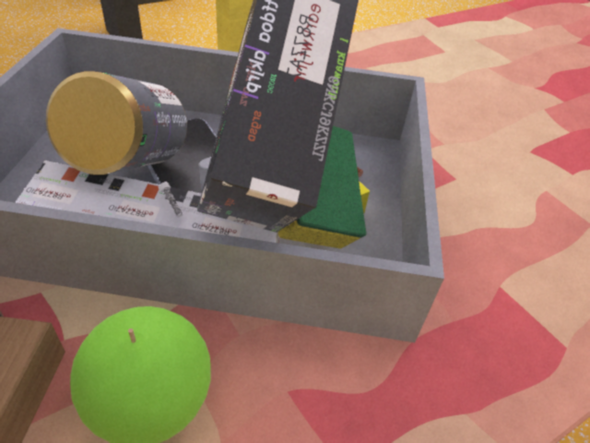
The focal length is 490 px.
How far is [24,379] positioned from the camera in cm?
28.5

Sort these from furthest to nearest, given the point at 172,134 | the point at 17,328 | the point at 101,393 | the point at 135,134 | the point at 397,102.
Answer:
the point at 397,102, the point at 172,134, the point at 135,134, the point at 17,328, the point at 101,393

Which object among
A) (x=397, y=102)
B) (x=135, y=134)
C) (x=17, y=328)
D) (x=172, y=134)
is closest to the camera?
(x=17, y=328)

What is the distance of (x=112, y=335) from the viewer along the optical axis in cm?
26.7

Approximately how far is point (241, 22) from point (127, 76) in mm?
1405

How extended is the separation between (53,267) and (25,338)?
71 millimetres

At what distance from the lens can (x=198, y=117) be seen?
539 mm

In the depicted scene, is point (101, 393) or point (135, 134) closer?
point (101, 393)

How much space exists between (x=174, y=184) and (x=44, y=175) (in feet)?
0.356

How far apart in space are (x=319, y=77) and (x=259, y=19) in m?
0.047

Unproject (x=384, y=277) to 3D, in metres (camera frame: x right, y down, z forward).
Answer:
(0.057, 0.036, 0.314)

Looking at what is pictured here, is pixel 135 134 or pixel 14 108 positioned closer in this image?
pixel 135 134

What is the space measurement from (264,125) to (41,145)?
0.316 meters

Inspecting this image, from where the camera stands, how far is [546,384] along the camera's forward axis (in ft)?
1.127

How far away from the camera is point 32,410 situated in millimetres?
298

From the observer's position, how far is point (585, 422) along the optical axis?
3.468ft

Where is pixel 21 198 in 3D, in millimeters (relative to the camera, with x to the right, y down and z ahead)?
(-201, -17, 361)

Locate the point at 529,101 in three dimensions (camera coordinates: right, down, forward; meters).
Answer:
(0.298, -0.153, 0.625)

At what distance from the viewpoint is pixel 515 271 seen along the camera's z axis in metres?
0.416

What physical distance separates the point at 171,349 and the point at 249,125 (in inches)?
5.07

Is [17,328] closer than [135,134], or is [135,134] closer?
[17,328]

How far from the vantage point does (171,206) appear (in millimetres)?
365

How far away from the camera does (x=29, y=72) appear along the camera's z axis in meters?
0.462
